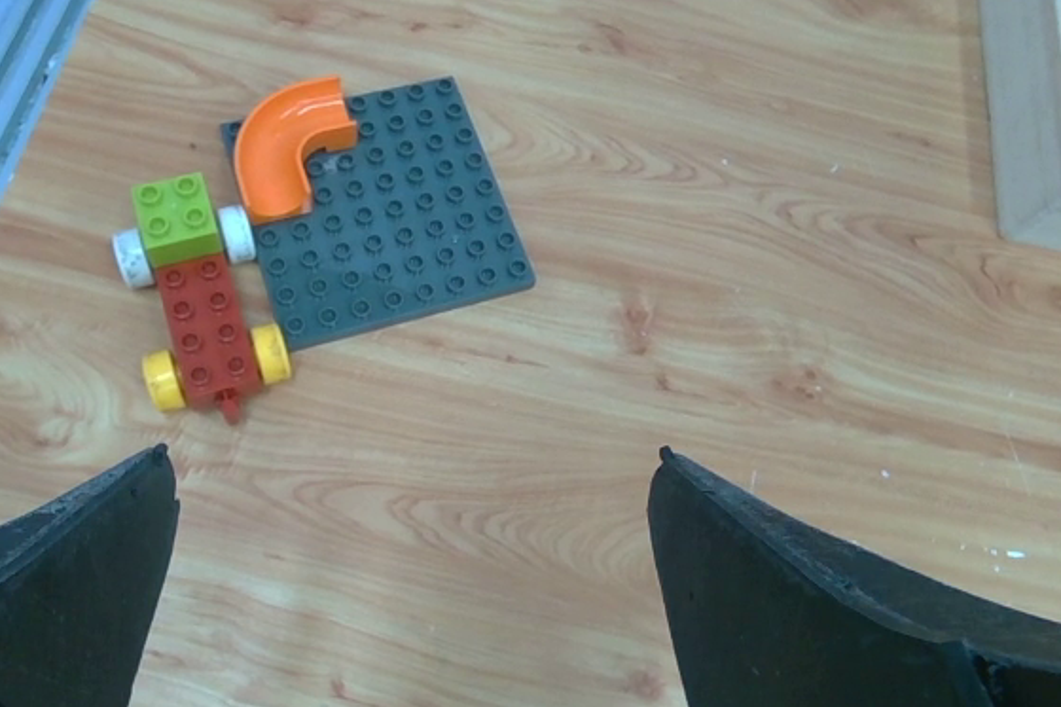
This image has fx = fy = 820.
Prompt: Does the width of the grey studded baseplate at pixel (x=402, y=251) exceed 0.08m? Reply YES or NO.
Response: YES.

